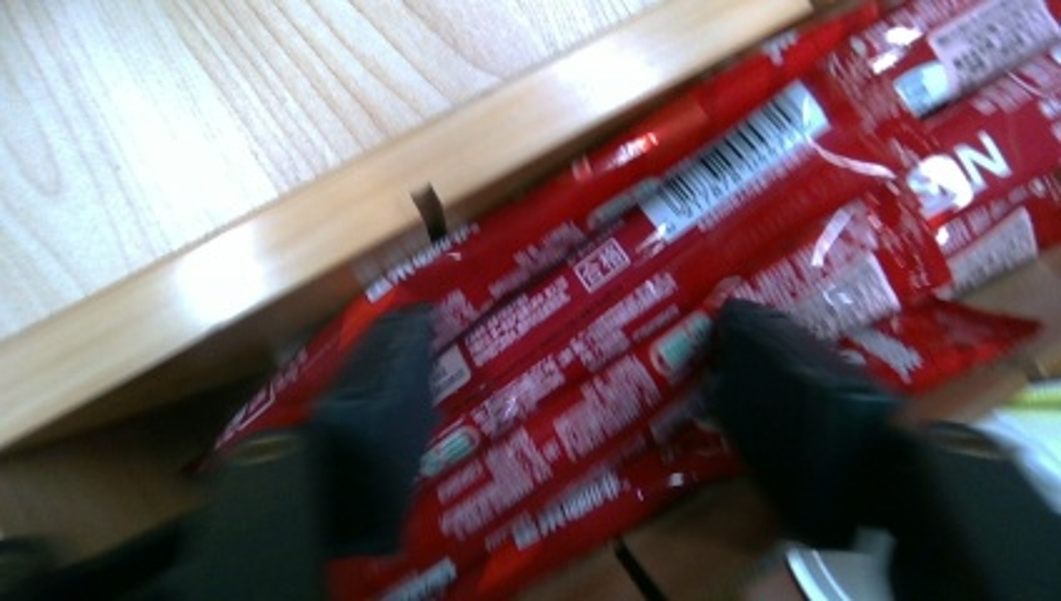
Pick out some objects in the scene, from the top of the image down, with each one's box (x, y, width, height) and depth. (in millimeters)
1. red plastic packet: [853, 0, 208, 115], 105 mm
2. red plastic packet: [215, 3, 663, 448], 89 mm
3. red plastic packet: [908, 48, 153, 245], 104 mm
4. red plastic packet: [435, 58, 496, 355], 98 mm
5. red plastic packet: [841, 300, 197, 93], 92 mm
6. red plastic packet: [423, 311, 288, 175], 95 mm

